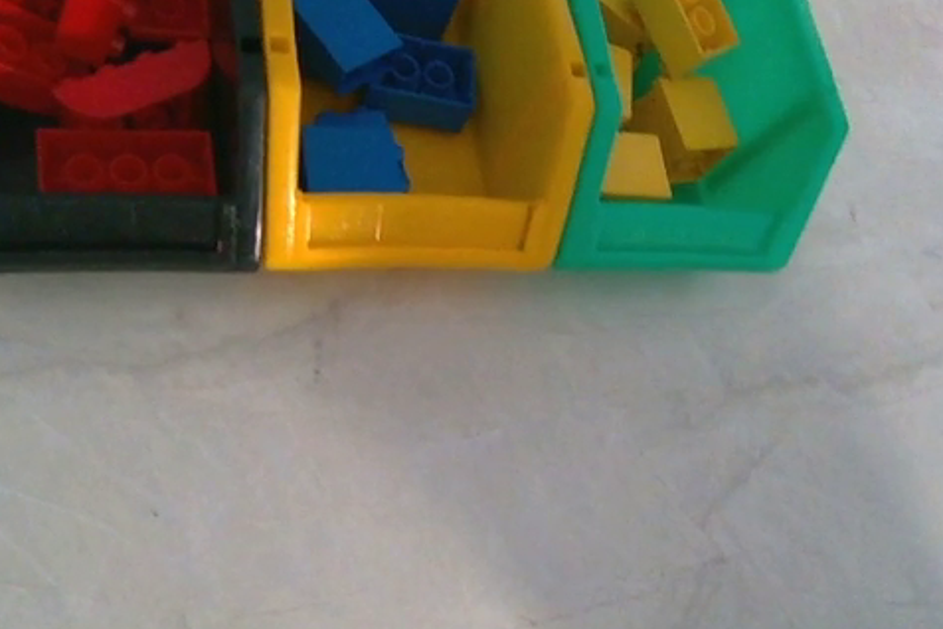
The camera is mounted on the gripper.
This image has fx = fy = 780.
Input: How wide must the gripper open to fit around the blue lego located at (426,89) (cm)? No need to be exact. Reply in plain English.
Output: 4 centimeters wide.
Input: In this image, which is closer: the red lego located at (80,161) or the blue lego located at (426,89)? Reply in plain English.
Output: It's the red lego.
Input: Distance of the yellow bin from the lens (cm)? No need to be exact. Reply in plain English.
Output: Depth: 32 centimeters.
